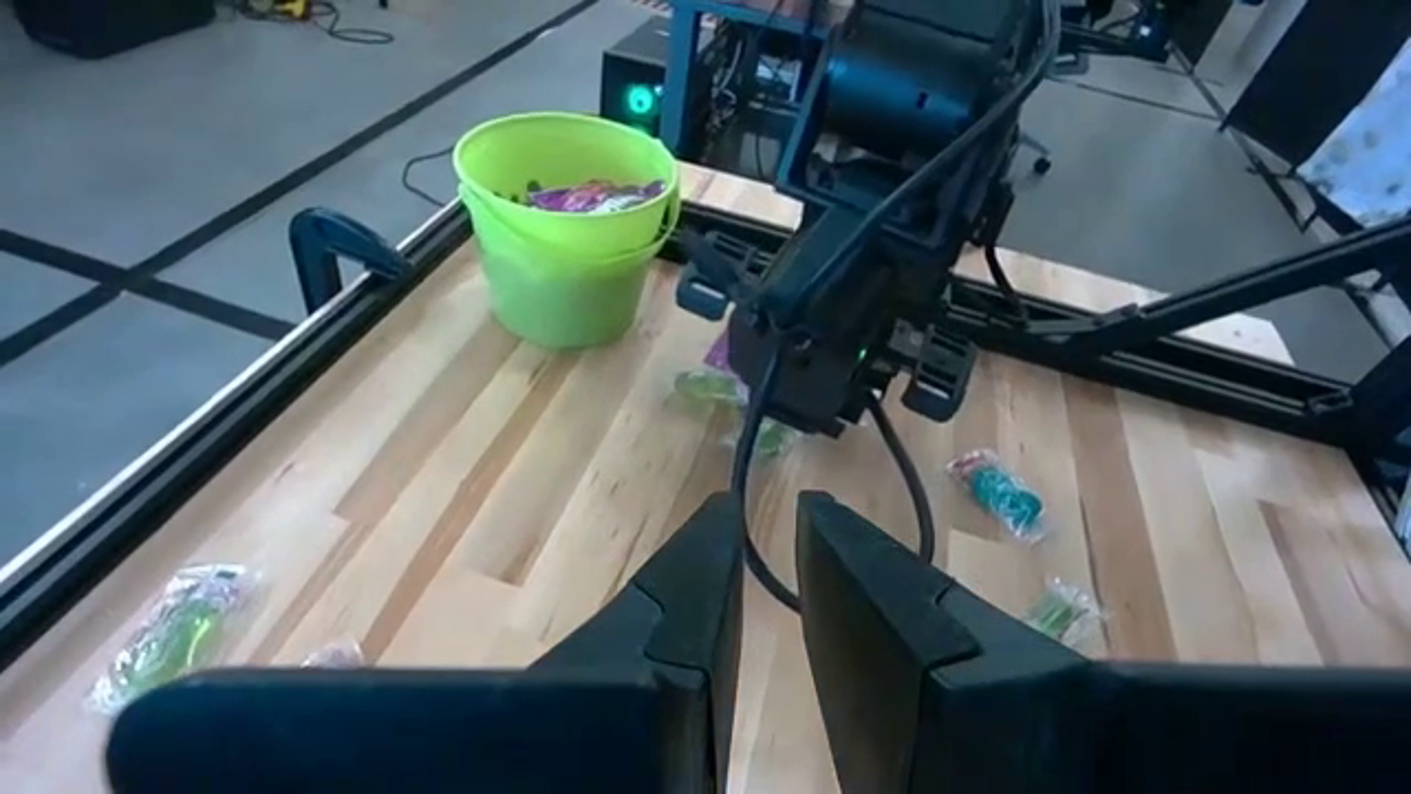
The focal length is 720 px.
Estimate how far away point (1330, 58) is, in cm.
318.9
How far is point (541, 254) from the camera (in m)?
0.442
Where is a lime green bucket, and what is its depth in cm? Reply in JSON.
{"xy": [565, 261], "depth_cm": 44.5}
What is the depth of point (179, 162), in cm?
224.1
